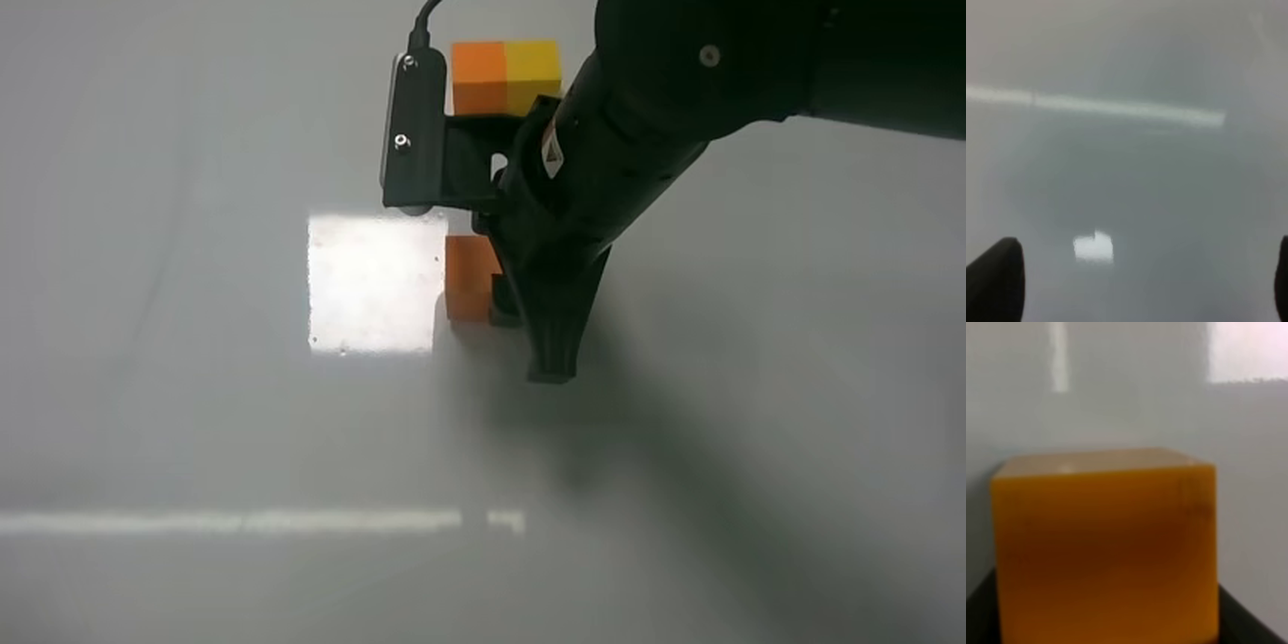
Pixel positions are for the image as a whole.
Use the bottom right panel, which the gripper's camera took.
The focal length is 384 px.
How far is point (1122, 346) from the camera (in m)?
0.121
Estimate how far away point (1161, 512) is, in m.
0.086
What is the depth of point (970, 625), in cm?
8.7
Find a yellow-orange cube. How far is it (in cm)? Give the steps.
Position in the image: (1103, 556)
Edge pixels: (996, 561), (1215, 557)
Size in pixels = √((1215 - 996)² + (561 - 557)²) = 219 px
Real size ≈ 4.9 cm
Distance = focal length × real size / size in pixels = 384 × 4.9 / 219 = 8.6 cm
